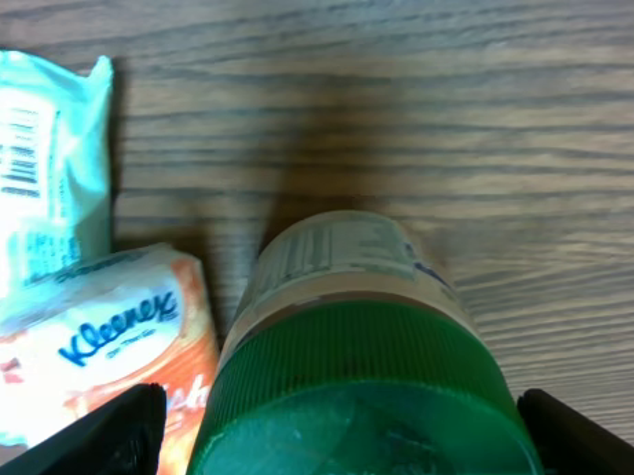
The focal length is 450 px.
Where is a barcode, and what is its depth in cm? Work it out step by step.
Pixel: (18, 143)
Opposite edges: (18, 109), (19, 196)
Size in pixels = √((19 − 18)² + (196 − 109)²) = 87 px
Physical size ≈ 2.3 cm
Depth = focal length × physical size ÷ size in pixels = 450 × 2.3 ÷ 87 = 11.9 cm
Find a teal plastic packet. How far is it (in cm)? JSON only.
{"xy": [8, 183], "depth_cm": 11.8}
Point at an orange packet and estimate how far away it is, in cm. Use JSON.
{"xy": [103, 329], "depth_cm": 11.2}
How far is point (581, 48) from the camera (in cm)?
12.9
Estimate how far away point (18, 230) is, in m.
0.122
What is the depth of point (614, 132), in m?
0.138
